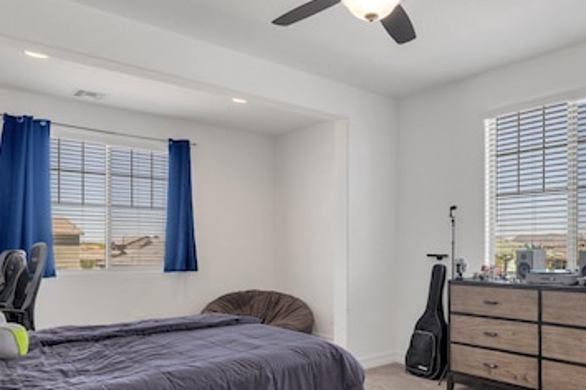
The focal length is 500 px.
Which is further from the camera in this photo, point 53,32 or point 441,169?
point 441,169

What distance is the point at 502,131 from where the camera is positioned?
13.5 ft

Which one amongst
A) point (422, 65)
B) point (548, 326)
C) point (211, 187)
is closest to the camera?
point (548, 326)

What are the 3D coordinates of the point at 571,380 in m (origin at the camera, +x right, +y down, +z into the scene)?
(1.80, 1.20, 2.92)

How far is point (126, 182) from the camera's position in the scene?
5546 millimetres

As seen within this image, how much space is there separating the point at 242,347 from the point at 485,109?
301cm

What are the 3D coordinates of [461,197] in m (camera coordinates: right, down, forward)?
(1.50, 0.02, 4.31)

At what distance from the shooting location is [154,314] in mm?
5472

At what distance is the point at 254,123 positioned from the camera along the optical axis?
584cm

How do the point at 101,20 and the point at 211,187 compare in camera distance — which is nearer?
the point at 101,20

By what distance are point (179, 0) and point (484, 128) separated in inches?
101

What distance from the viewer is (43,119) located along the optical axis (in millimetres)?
5010

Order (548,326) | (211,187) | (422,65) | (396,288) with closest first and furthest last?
(548,326)
(422,65)
(396,288)
(211,187)

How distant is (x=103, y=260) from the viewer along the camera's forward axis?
17.5 feet

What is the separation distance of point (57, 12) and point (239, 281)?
3557 mm

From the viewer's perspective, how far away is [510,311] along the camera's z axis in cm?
333

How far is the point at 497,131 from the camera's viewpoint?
417 cm

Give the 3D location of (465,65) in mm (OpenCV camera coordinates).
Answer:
(1411, -1041, 4044)

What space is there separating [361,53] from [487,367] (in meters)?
2.54

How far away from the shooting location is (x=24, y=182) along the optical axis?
15.6 ft

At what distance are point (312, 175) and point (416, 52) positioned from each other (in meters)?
2.32

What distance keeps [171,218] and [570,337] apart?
4.10 m
